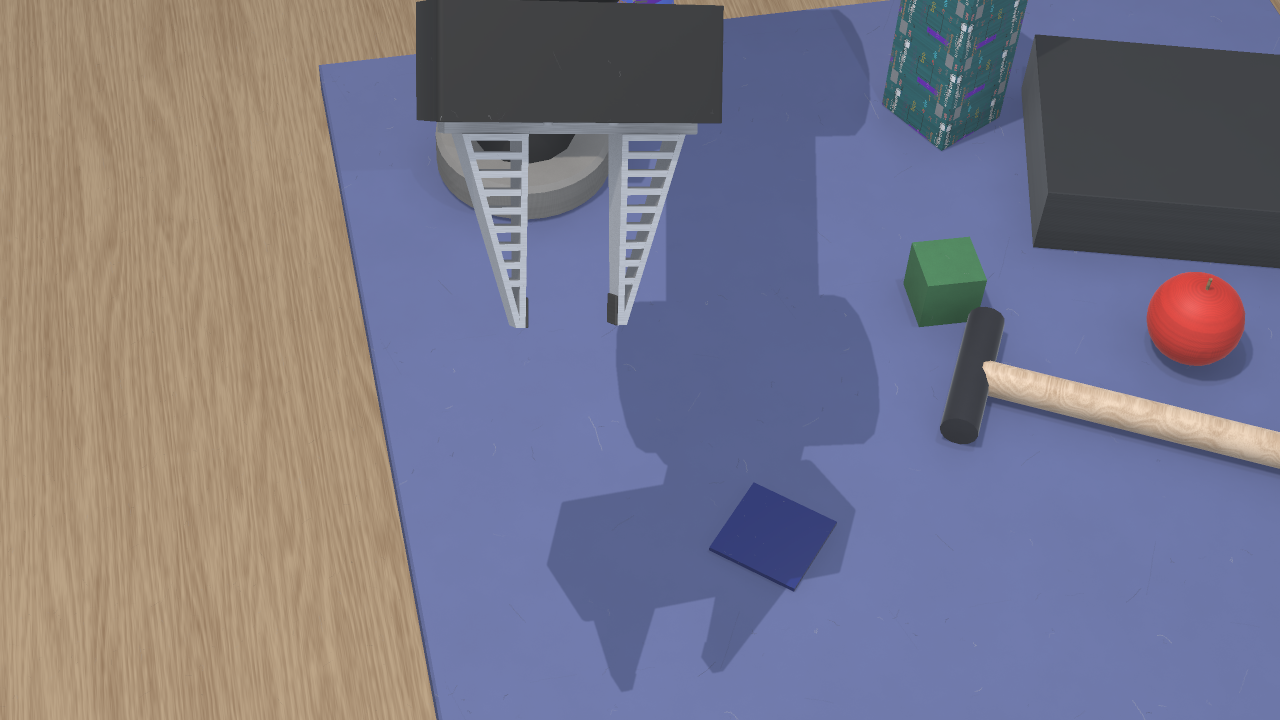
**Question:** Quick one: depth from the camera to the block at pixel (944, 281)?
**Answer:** The camera is 1.43 m from the block at pixel (944, 281).

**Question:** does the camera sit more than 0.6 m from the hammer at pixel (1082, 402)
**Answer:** yes

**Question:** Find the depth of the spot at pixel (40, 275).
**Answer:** Roughly 2.41 m from the viewpoint.

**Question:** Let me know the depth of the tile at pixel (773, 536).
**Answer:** 1.33 m from the camera.

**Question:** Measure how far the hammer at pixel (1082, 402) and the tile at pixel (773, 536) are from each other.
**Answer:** About 0.25 m, straight-line.

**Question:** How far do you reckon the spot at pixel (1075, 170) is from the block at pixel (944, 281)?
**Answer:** They're about 0.15 m apart.

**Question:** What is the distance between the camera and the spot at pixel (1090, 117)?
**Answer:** About 1.53 m from the camera.

